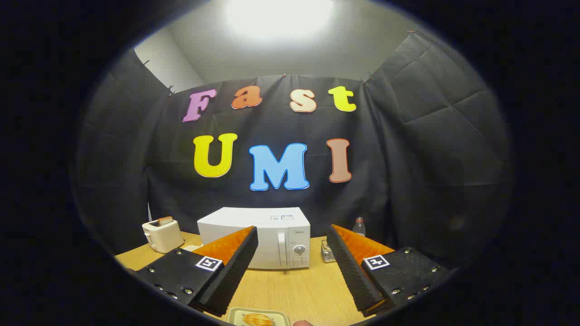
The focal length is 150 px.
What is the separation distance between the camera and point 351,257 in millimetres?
81

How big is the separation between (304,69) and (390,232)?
2.218 m

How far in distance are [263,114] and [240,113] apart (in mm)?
157

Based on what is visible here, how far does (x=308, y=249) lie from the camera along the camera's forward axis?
421mm

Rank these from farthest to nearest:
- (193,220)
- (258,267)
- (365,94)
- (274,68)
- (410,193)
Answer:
1. (274,68)
2. (365,94)
3. (193,220)
4. (410,193)
5. (258,267)

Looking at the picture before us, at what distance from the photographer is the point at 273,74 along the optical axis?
38.89 inches

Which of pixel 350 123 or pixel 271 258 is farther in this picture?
pixel 350 123

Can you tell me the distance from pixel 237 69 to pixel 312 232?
2473mm

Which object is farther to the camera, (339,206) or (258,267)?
(339,206)

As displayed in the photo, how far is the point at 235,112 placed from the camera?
2.917ft

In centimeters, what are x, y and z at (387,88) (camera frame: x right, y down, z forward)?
(61.4, -61.0, 69.4)

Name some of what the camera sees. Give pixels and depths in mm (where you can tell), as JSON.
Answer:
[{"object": "wooden bench", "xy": [290, 290]}, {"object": "white toaster", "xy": [162, 235]}, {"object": "white microwave", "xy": [269, 246], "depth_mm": 414}, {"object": "bottle", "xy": [359, 226], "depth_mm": 497}, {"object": "small pale plate", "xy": [235, 314]}, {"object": "small glass jar", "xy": [327, 251]}]

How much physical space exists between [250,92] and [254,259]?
44.97 inches

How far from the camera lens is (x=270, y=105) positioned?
90.4cm

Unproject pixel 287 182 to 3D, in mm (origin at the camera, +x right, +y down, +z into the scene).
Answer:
(-36, 90, 839)

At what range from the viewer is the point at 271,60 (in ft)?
5.115

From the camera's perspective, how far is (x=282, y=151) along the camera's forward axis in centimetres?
86.5

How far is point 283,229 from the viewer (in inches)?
16.48
